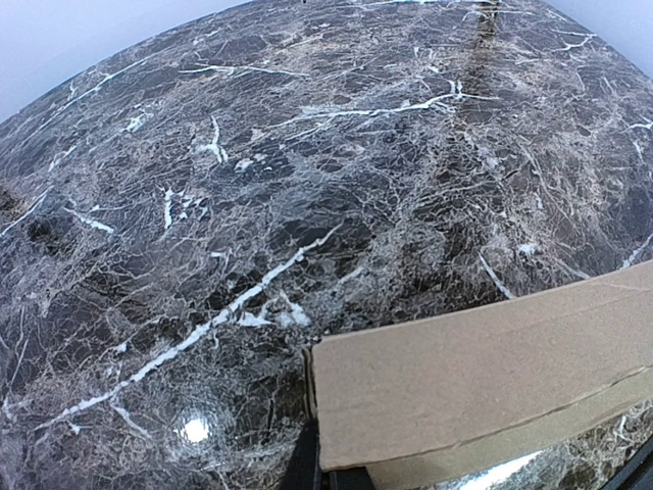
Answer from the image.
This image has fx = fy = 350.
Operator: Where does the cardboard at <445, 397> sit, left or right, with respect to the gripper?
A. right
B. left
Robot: A.
